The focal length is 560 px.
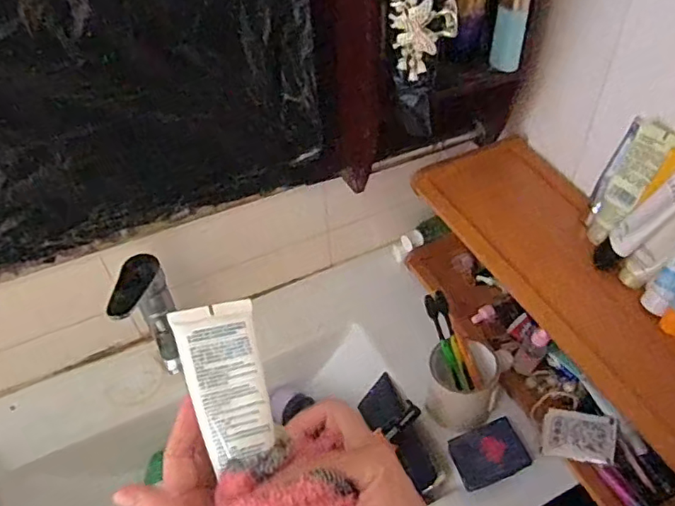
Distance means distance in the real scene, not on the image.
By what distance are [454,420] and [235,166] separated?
407 millimetres

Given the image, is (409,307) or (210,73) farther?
(409,307)

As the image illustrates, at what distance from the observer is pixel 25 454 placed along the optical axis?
68.8 centimetres

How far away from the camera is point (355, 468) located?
12.75 inches

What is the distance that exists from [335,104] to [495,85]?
199 millimetres

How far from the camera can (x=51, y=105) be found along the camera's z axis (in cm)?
56.6

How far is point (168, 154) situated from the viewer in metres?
0.649

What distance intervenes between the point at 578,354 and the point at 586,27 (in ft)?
1.231

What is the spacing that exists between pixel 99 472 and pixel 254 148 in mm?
434

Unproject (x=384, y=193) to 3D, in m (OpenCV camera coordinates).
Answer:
(0.076, -0.091, 0.898)

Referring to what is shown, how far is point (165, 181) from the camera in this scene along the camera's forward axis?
66.5 cm

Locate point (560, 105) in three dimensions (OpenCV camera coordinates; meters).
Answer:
(0.288, -0.188, 0.726)

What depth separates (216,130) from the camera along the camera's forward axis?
2.151ft

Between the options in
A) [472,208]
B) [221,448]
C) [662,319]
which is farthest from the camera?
[472,208]

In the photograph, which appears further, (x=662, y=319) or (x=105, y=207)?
(x=105, y=207)

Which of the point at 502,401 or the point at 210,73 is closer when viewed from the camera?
the point at 210,73

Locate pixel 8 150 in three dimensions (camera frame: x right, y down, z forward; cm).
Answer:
(-31.0, -9.5, 57.1)

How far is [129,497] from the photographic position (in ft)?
1.003

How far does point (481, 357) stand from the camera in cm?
68.1

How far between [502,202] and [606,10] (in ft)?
0.776

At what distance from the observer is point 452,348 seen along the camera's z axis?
677mm

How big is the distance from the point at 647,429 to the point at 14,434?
72.8cm

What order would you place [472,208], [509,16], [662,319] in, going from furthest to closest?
[472,208] > [509,16] > [662,319]
